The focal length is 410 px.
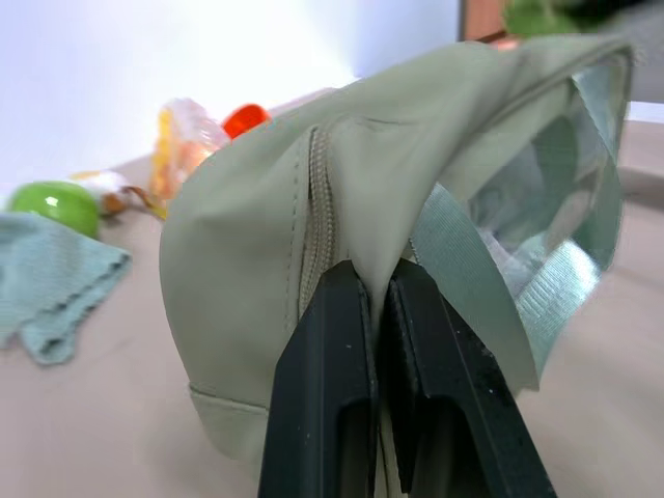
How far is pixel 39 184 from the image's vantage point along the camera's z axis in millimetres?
388

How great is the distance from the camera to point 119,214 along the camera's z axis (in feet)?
1.493

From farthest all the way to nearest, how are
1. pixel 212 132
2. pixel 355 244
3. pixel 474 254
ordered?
pixel 212 132
pixel 474 254
pixel 355 244

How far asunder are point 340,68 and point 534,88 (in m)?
0.791

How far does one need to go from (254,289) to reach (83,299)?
0.940ft

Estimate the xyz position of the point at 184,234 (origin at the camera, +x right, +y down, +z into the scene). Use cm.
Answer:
(-4.2, -0.4, 11.5)

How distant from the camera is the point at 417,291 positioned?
0.241ft

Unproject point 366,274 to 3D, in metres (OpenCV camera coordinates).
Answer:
(0.007, 0.005, 0.082)

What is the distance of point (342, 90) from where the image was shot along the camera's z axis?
130 millimetres

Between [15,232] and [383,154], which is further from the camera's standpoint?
[15,232]

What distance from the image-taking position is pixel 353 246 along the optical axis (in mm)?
89

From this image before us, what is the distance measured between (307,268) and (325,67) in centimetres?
80.7

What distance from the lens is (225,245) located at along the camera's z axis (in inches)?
4.34

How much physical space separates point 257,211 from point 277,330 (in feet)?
0.109

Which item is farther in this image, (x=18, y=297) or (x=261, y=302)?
(x=18, y=297)

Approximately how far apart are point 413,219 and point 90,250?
1.177 feet

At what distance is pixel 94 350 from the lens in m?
0.286

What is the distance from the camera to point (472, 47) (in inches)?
4.70

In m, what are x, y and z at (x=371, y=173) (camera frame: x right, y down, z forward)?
(0.009, -0.017, 0.093)

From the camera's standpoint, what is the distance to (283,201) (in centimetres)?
10.0

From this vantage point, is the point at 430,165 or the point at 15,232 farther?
the point at 15,232

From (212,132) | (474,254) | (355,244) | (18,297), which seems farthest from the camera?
(212,132)

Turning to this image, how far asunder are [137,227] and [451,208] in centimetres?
40.7
